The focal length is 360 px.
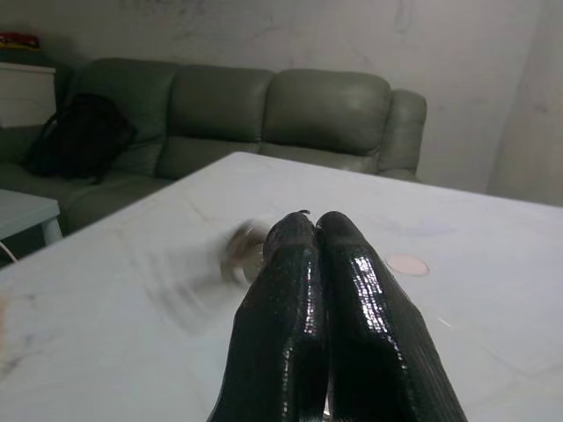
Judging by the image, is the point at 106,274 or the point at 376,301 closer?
the point at 376,301

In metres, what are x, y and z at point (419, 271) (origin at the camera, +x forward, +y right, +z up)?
(0.408, 0.162, -0.075)

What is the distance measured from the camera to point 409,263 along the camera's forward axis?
1.388ft

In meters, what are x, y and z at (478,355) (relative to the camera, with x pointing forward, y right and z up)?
(0.289, 0.165, -0.123)

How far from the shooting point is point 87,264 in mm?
368

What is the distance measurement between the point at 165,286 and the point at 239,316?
0.30 m

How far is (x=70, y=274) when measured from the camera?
34.7 cm

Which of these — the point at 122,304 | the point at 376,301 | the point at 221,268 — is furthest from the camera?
the point at 221,268

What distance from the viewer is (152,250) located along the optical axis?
404 millimetres

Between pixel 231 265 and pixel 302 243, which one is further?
pixel 231 265

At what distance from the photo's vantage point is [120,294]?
0.33 meters

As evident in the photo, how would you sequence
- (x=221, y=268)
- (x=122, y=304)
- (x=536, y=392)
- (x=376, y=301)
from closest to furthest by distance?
(x=376, y=301) → (x=536, y=392) → (x=122, y=304) → (x=221, y=268)

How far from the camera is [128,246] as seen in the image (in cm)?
40.7

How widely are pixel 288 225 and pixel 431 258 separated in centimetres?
40.3

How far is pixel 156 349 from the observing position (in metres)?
0.27

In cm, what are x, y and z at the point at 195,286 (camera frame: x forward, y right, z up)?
(34.6, -8.1, -7.8)

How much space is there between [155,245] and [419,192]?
600 mm

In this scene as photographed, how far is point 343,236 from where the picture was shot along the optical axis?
8.0cm

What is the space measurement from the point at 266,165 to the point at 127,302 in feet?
1.89

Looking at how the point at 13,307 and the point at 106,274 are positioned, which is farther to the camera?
the point at 106,274

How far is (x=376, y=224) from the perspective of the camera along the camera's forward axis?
1.720 feet

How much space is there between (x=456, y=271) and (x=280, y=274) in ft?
1.35

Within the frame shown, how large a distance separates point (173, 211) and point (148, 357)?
0.903 feet
